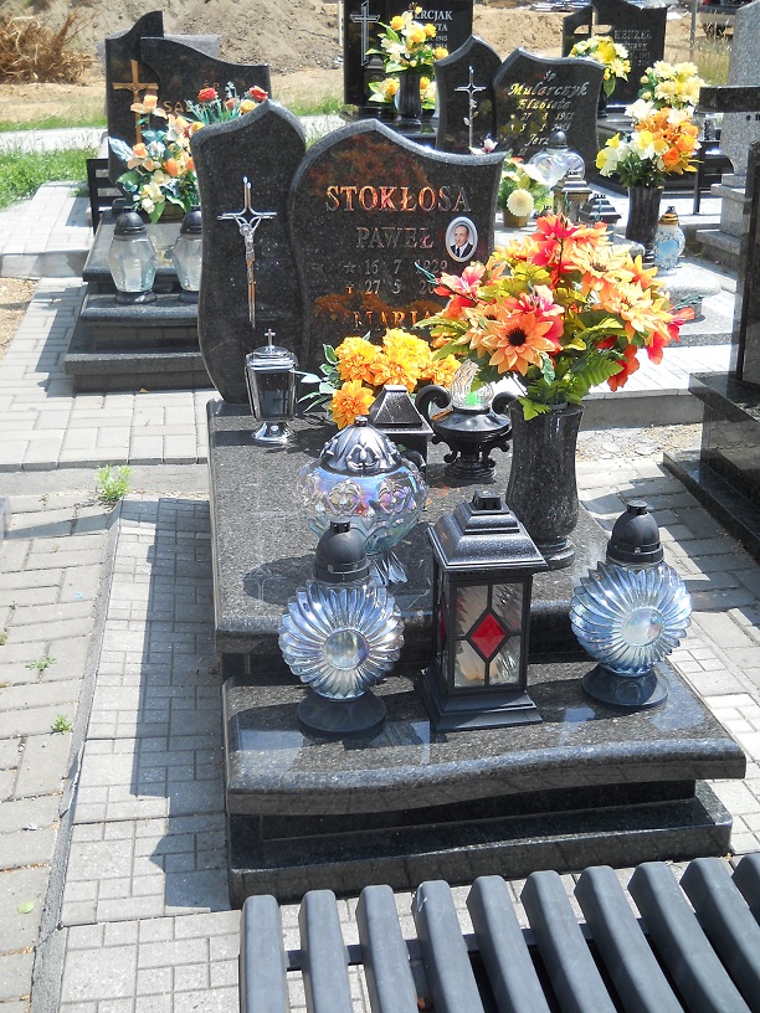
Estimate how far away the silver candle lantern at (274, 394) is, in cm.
312.7
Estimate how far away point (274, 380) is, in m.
3.07
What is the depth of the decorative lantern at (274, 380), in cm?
312.7
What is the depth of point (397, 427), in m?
2.71
